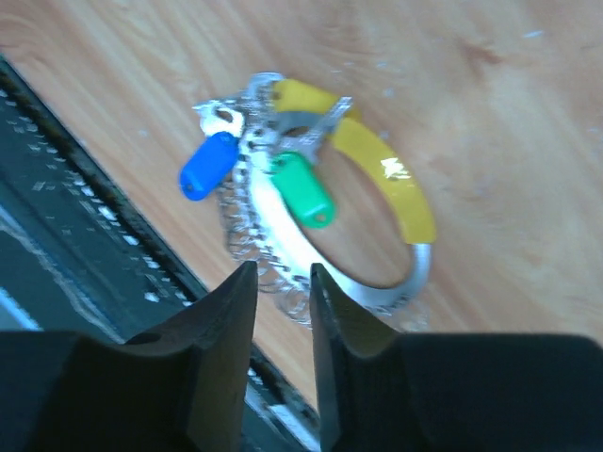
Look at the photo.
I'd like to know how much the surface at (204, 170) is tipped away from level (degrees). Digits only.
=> 10
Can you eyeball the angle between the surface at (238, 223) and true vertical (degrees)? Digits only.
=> 86
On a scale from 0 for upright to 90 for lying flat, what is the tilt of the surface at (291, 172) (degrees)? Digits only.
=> 89
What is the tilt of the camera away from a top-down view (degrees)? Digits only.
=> 21
